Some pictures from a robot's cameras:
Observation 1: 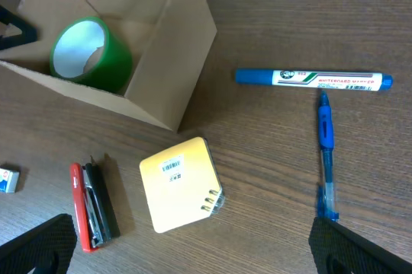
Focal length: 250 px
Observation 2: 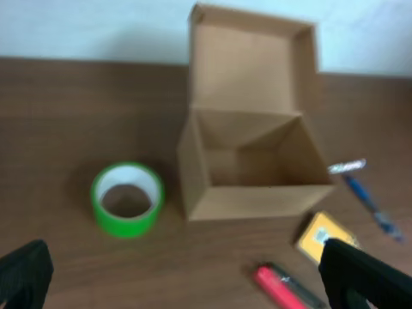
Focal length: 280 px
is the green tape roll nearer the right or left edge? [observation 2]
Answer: Left.
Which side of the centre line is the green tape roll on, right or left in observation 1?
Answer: Left.
